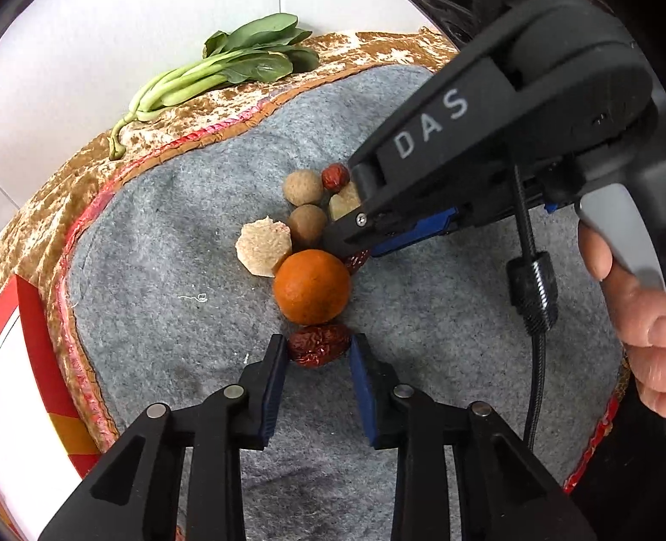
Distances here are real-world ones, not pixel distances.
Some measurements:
The point at column 145, row 115 and the point at column 388, row 384 sit about 11.6 in from each other.
Measured from the camera, the farther of the point at column 221, row 400 and the gray mat @ column 168, row 250 is the gray mat @ column 168, row 250.
The estimated depth of the wrinkly red date @ column 318, row 344 from the camera is 4.3 in.
When the point at column 145, row 115 and the point at column 281, row 268 are compared by camera distance, the farther is the point at column 145, row 115.
Weighing the point at column 482, row 104 against the point at column 464, row 233 for camera distance, the nearer is the point at column 482, row 104.
Going straight from the point at column 281, row 268 to the orange @ column 312, row 287 covers 0.7 in.
The camera is separated from the orange @ column 312, row 287 by 4.3 in.
The distance from the camera to the point at column 388, row 384 is 3.3 in.
